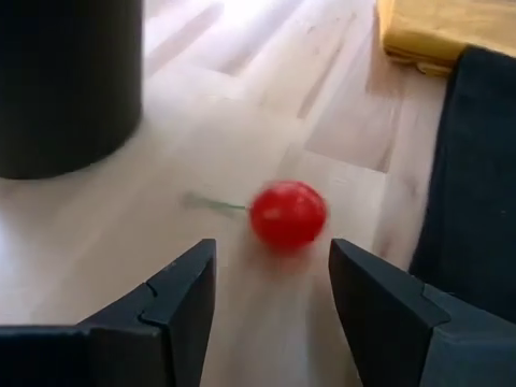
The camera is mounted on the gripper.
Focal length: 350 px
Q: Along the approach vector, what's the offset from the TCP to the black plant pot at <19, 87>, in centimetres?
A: 1.2 centimetres
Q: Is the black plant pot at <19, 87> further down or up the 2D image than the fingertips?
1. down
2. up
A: 2
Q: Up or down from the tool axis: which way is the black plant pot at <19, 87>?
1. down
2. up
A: 2
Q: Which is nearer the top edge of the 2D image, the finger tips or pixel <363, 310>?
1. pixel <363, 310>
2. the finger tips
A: 2
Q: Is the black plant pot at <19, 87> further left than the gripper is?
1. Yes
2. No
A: 1
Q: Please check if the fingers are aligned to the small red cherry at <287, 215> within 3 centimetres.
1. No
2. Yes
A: 2
